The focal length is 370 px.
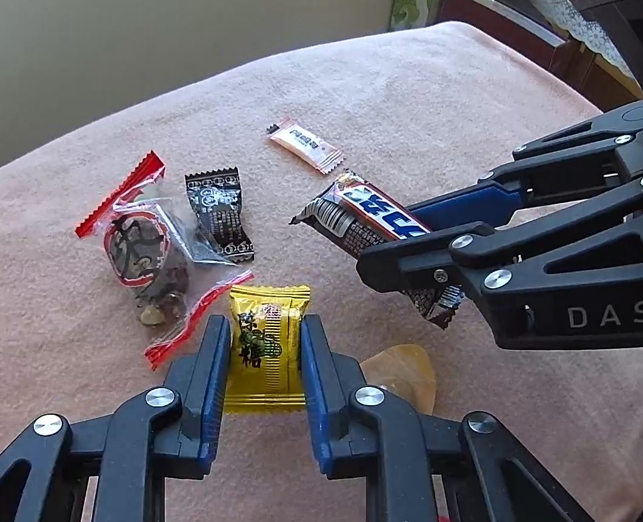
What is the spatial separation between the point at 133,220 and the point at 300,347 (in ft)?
0.274

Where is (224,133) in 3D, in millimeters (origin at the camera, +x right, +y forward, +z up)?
(-59, 215, 79)

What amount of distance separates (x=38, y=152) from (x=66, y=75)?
0.412m

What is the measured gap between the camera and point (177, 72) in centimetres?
59.4

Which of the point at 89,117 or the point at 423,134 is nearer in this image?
the point at 423,134

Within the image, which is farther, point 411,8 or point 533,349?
point 411,8

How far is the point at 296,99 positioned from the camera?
9.43 inches

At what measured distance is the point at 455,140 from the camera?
23.7 centimetres

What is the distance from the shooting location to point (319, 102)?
0.239 m

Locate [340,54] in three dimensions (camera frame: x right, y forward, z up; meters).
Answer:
(0.021, 0.281, 0.173)

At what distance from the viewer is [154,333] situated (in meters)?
0.145

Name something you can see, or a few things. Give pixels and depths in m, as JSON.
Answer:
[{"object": "yellow candy", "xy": [267, 350], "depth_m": 0.114}]

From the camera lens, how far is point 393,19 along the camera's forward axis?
0.814 meters

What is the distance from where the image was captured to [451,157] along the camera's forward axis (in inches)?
8.89

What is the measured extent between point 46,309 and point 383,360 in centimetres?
15.3

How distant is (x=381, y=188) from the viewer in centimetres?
20.3

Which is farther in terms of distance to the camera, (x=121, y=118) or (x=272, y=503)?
(x=121, y=118)

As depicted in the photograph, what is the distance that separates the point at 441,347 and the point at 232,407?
0.094 meters
